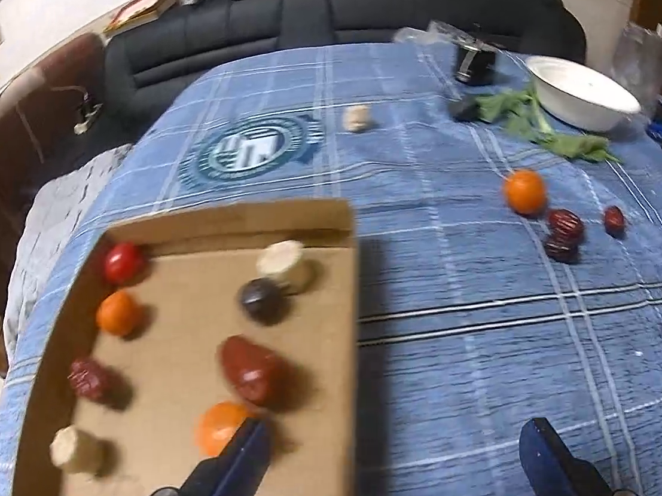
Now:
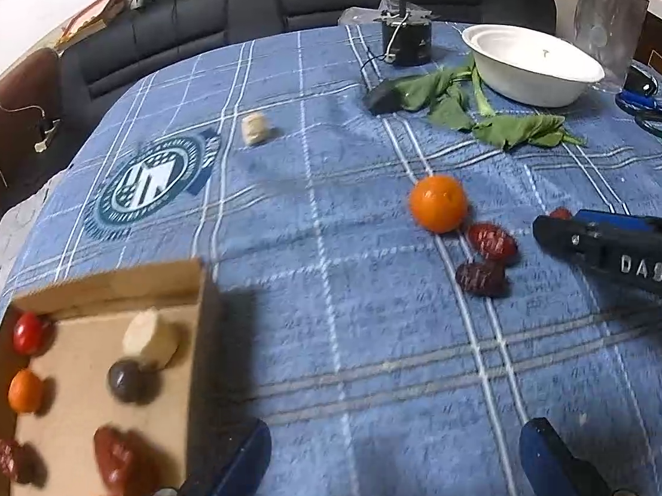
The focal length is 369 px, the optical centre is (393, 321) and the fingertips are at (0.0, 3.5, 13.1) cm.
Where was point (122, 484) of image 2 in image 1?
[264, 383]
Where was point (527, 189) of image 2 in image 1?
[587, 190]
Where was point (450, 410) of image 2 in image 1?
[546, 338]
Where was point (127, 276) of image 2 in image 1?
[266, 210]
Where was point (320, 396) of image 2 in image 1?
[446, 321]
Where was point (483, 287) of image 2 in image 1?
[562, 255]
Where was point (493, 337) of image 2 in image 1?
[571, 291]
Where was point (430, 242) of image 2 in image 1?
[517, 220]
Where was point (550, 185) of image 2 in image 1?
[604, 188]
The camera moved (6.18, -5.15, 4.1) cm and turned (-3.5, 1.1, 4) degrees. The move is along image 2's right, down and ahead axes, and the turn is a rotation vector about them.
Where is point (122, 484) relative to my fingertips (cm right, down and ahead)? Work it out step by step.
Match in image 1: (264, 383)
Lens distortion: too large to triangulate
Estimated depth ≈ 12.2 cm
Right of the camera ≈ -12.4 cm
Down from the camera ≈ 7.5 cm
Offset = (right, down, depth) − fingertips = (-12.4, 7.5, 12.2) − (0.0, 3.5, 13.1) = (-12.4, 4.0, -0.9) cm
Is that point where the fingertips would close? no
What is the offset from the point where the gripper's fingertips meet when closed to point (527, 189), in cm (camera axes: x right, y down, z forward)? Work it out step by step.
Match in image 1: (587, 190)
Lens distortion: too large to triangulate
Estimated depth ≈ 23.0 cm
Right of the camera ≈ 9.3 cm
Down from the camera ≈ -9.1 cm
Offset = (right, down, depth) − fingertips = (9.3, -9.1, 23.0) − (0.0, 3.5, 13.1) = (9.3, -12.6, 9.9) cm
Is that point where the fingertips would close? no
